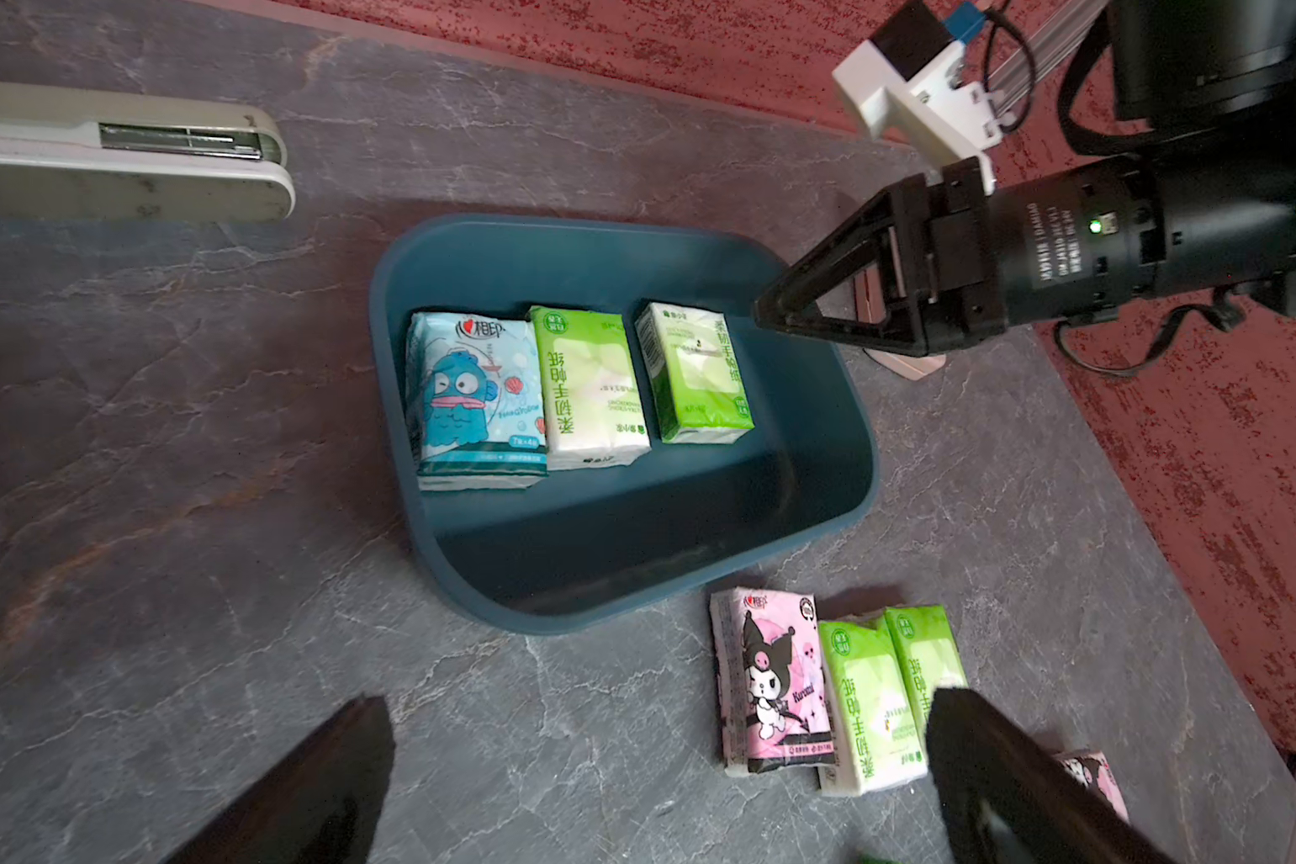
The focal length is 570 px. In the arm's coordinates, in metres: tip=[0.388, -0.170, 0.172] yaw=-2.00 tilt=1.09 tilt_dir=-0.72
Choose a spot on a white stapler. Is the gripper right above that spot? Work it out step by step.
White stapler: at (104, 154)
Going straight down, the gripper lands at: (454, 748)
Gap right in the image ≈ -0.168 m
Gap up in the image ≈ 0.178 m
Image right, in the arm's axes = (cos(yaw), sin(yaw)) = (cos(-2.00), sin(-2.00)) = (-0.416, -0.909)
Image up, in the arm's axes = (-sin(yaw), cos(yaw)) = (0.909, -0.416)
Move = gap right × image right + gap up × image up = -0.168 × (-0.416, -0.909) + 0.178 × (0.909, -0.416) = (0.232, 0.079) m
New position = tip + move = (0.388, -0.170) + (0.232, 0.079) = (0.620, -0.091) m
Distance to move = √(0.232² + 0.079²) = 0.245 m
Lined up (within 0.02 m)? 0.245 ≥ 0.02, so no
